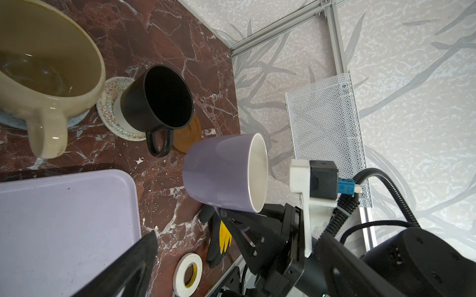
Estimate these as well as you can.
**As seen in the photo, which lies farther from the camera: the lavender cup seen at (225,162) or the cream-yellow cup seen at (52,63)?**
The cream-yellow cup sits farther back.

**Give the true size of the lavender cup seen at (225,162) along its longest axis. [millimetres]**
Roughly 117 mm at its longest.

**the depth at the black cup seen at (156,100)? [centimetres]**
About 30.9 cm from the camera.

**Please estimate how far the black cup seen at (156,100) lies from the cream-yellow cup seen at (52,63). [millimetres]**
Somewhere around 131 mm.

